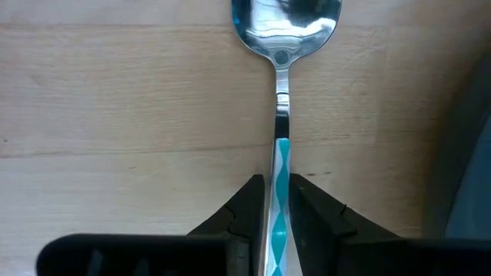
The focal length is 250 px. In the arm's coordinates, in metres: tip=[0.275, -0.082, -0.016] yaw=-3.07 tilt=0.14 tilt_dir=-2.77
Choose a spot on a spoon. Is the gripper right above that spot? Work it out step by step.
Spoon: at (281, 92)
Going straight down, the gripper lands at: (270, 183)
Gap right in the image ≈ 0.002 m
Gap up in the image ≈ 0.041 m
Image right, in the arm's axes = (cos(yaw), sin(yaw)) = (cos(-3.07), sin(-3.07)) = (-0.997, -0.072)
Image up, in the arm's axes = (-sin(yaw), cos(yaw)) = (0.072, -0.997)
Move = gap right · image right + gap up · image up = 0.002 · (-0.997, -0.072) + 0.041 · (0.072, -0.997) = (0.001, -0.041) m
Goal = tip + move = (0.275, -0.082) + (0.001, -0.041) = (0.276, -0.123) m
Length of the move = √(0.001² + (-0.041)²) = 0.041 m
Lined up (within 0.02 m)? 0.041 ≥ 0.02, so no
